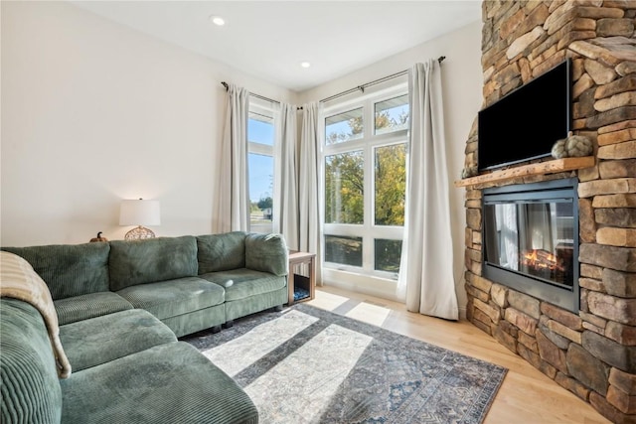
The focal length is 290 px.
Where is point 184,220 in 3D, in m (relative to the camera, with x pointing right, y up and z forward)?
(-1.54, -0.10, 3.37)

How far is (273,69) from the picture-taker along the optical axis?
3.77 m

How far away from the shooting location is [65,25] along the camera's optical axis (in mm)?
2580

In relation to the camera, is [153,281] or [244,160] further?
[244,160]

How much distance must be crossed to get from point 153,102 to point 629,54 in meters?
3.77

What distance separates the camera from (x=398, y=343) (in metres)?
2.34

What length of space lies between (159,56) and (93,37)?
57 cm

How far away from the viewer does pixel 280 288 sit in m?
3.03

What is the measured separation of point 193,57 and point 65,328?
3.03 meters

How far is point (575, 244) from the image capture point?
5.77 feet

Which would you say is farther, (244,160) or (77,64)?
(244,160)

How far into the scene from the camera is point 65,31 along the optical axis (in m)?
2.58

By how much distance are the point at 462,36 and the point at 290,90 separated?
2399 millimetres

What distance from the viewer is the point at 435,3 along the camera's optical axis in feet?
8.46

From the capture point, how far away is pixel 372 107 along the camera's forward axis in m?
3.75

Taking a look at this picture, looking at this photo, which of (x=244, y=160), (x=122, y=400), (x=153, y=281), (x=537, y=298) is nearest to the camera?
(x=122, y=400)

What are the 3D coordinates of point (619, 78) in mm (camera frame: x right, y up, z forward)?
(1609, 710, 1559)

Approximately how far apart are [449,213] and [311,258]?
1596mm

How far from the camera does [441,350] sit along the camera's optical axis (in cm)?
223

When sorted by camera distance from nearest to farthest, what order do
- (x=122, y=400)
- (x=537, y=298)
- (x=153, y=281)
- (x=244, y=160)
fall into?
(x=122, y=400)
(x=537, y=298)
(x=153, y=281)
(x=244, y=160)

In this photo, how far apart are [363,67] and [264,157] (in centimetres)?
177

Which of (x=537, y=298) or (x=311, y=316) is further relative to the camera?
(x=311, y=316)

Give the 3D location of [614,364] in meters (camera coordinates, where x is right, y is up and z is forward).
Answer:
(1.55, -0.80, 1.53)
